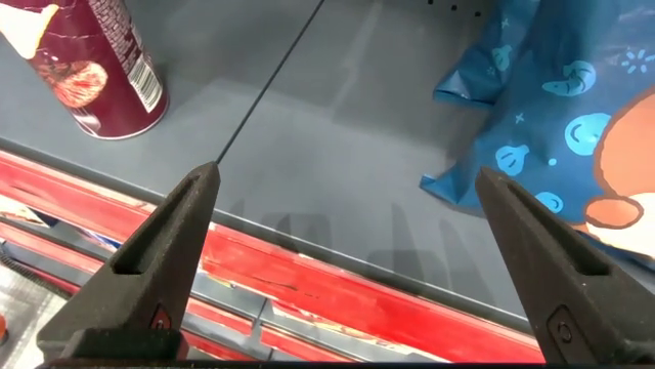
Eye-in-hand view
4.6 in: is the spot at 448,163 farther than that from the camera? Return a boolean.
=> true
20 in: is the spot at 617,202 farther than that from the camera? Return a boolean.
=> false
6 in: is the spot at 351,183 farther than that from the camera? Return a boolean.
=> true
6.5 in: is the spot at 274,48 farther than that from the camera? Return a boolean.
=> true
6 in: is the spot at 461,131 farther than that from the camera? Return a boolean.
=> true
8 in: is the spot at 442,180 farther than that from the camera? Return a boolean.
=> true
